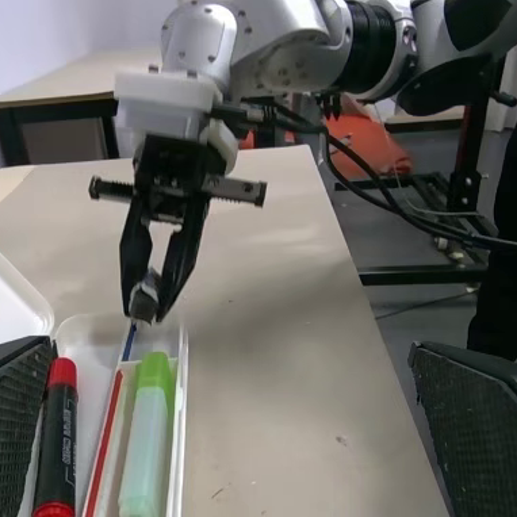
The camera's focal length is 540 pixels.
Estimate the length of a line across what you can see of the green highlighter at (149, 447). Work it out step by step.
Physical span ≈ 2.0 cm
Opposite edges: (128, 446), (167, 449)
Span in pixels = √((167 - 128)² + (449 - 446)²) = 39 px
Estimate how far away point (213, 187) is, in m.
0.324
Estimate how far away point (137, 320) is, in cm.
36.6
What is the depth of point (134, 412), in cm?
28.5
